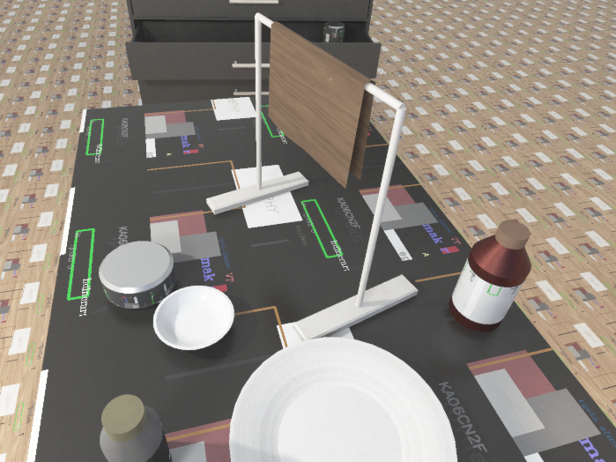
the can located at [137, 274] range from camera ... 0.512 m
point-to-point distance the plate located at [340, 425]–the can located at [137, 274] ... 0.275 m
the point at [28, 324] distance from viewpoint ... 1.212 m
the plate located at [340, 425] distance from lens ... 0.430 m
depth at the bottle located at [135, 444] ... 0.331 m
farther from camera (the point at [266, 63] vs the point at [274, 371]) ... The point at [266, 63]
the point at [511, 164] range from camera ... 1.990 m
